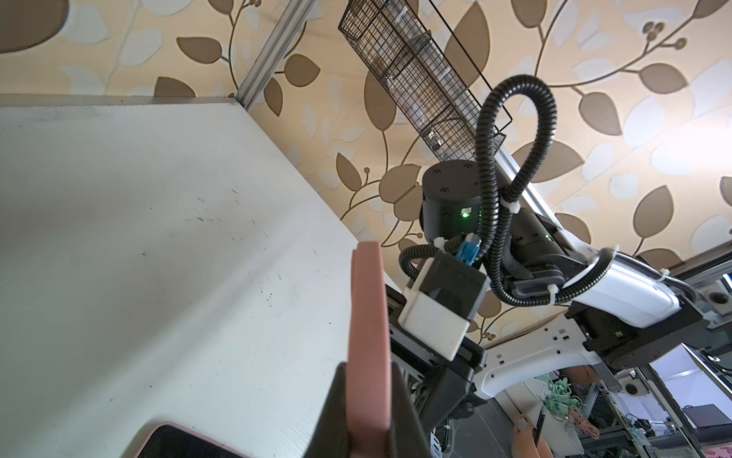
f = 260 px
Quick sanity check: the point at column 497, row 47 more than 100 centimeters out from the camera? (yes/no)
No.

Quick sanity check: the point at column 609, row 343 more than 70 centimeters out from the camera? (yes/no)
No.

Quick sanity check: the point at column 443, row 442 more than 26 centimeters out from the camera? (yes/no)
Yes.

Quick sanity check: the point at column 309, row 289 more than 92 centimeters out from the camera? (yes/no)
No.

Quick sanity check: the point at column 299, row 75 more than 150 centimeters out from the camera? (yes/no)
No.

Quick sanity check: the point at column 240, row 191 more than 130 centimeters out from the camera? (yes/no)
No.

